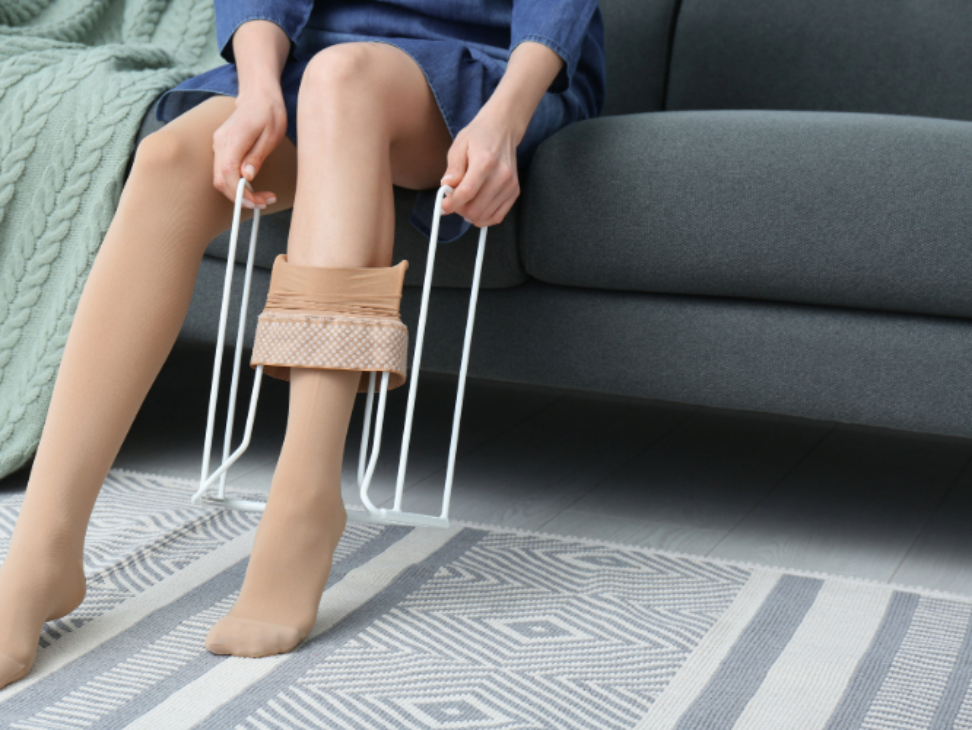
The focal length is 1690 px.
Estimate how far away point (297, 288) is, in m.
1.583
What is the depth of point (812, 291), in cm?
182.6
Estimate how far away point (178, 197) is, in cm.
165.9
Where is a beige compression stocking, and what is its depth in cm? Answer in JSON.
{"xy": [86, 424], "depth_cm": 157.8}
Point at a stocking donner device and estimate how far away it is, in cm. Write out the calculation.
Pixel: (371, 394)
Opposite edges: (213, 377), (459, 409)
Span in the image = sqrt((459 - 213)^2 + (409 - 377)^2) = 248 px
True span ≈ 24.1 cm
Depth = focal length * true span / span in the image = 1690 * 24.1 / 248 = 164.2 cm
